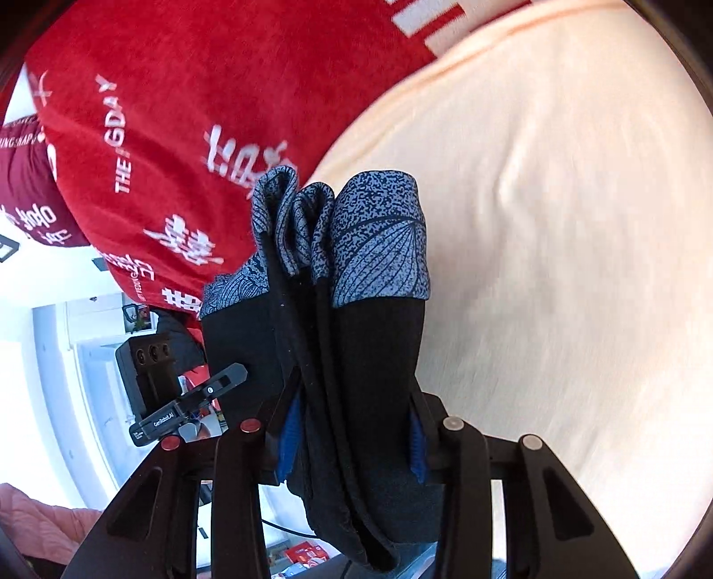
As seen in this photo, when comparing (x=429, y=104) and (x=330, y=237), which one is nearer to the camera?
(x=330, y=237)

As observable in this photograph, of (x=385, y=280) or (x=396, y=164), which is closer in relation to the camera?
(x=385, y=280)

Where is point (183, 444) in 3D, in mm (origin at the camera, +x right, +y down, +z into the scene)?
(-54, 45, 67)

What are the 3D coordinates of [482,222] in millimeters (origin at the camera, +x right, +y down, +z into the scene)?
(90, -56, 171)

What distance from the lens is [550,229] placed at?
0.131 m

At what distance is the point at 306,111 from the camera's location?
253 mm

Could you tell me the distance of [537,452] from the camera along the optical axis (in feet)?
0.193

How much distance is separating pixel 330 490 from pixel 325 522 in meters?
0.029

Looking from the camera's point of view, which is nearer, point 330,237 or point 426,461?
point 426,461

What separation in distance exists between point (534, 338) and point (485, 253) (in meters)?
0.067

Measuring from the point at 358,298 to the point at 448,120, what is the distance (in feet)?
0.610

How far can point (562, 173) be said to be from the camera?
0.383 ft

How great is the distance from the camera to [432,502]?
0.090 metres

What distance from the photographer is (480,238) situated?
17.4cm

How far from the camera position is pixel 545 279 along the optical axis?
0.138 m

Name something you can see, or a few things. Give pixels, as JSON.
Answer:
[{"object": "darker maroon cloth", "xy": [27, 196]}]

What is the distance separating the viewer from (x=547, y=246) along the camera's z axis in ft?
0.442

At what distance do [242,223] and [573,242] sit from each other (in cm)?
53.5
